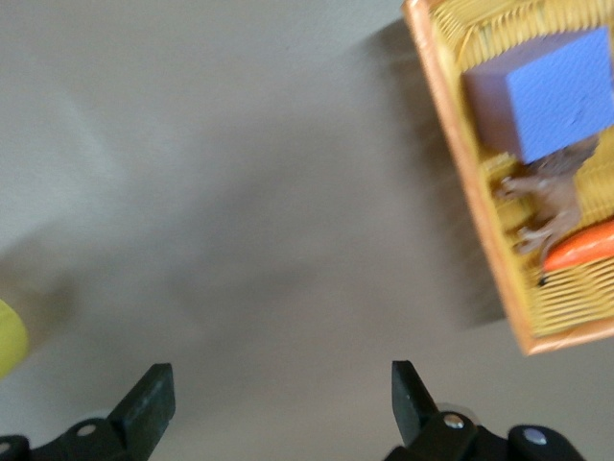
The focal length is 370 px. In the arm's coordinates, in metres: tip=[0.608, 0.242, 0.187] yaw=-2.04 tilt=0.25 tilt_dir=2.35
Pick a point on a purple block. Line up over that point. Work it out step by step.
Purple block: at (541, 91)
Going straight down, the gripper lands at: (311, 225)
Error right in the image ~ 0.146 m
Error up in the image ~ 0.113 m
Image right, in the arm's axes = (cos(yaw), sin(yaw)) = (cos(-2.04), sin(-2.04)) = (-0.452, -0.892)
Image up, in the arm's axes = (-sin(yaw), cos(yaw)) = (0.892, -0.452)
Move = error right * image right + error up * image up = 0.146 * (-0.452, -0.892) + 0.113 * (0.892, -0.452) = (0.035, -0.181) m
Target = tip + move = (0.608, 0.242) + (0.035, -0.181) = (0.643, 0.061) m
Length of the move = sqrt(0.035**2 + (-0.181)**2) = 0.184 m
Lined up before moving (within 0.02 m)? 0.184 >= 0.02, so no
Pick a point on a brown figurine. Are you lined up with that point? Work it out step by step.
Brown figurine: at (547, 196)
Going straight down, the gripper lands at: (311, 225)
Error right in the image ~ 0.185 m
Error up in the image ~ 0.038 m
Image right, in the arm's axes = (cos(yaw), sin(yaw)) = (cos(-2.04), sin(-2.04)) = (-0.452, -0.892)
Image up, in the arm's axes = (-sin(yaw), cos(yaw)) = (0.892, -0.452)
Move = error right * image right + error up * image up = 0.185 * (-0.452, -0.892) + 0.038 * (0.892, -0.452) = (-0.050, -0.182) m
Target = tip + move = (0.608, 0.242) + (-0.050, -0.182) = (0.558, 0.060) m
Length of the move = sqrt((-0.050)**2 + (-0.182)**2) = 0.189 m
Lined up (within 0.02 m)? 0.189 >= 0.02, so no
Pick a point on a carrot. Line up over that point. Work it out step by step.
Carrot: at (585, 245)
Going straight down, the gripper lands at: (311, 225)
Error right in the image ~ 0.232 m
Error up in the image ~ -0.007 m
Image right, in the arm's axes = (cos(yaw), sin(yaw)) = (cos(-2.04), sin(-2.04)) = (-0.452, -0.892)
Image up, in the arm's axes = (-sin(yaw), cos(yaw)) = (0.892, -0.452)
Move = error right * image right + error up * image up = 0.232 * (-0.452, -0.892) + (-0.007) * (0.892, -0.452) = (-0.111, -0.204) m
Target = tip + move = (0.608, 0.242) + (-0.111, -0.204) = (0.497, 0.038) m
Length of the move = sqrt((-0.111)**2 + (-0.204)**2) = 0.232 m
Lined up before moving (within 0.02 m)? 0.232 >= 0.02, so no
